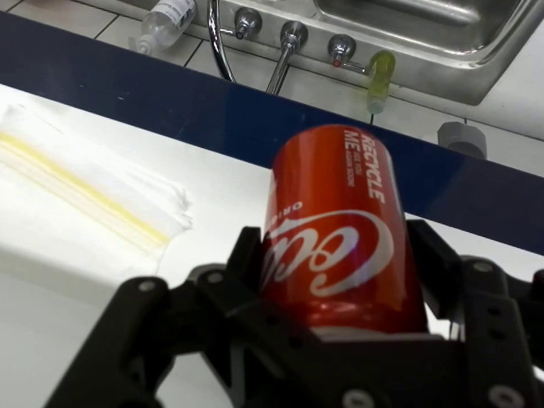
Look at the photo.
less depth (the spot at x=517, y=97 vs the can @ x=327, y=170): The can @ x=327, y=170
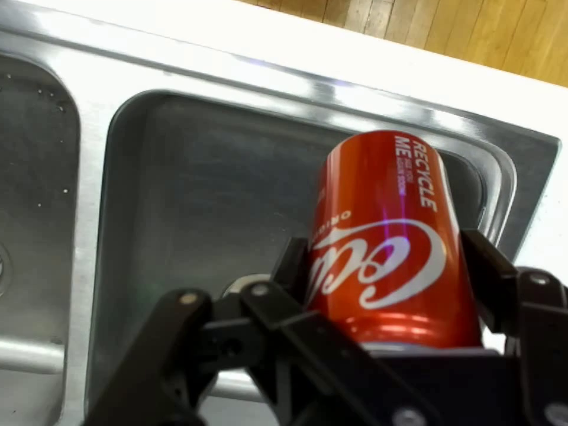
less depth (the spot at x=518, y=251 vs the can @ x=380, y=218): The can @ x=380, y=218
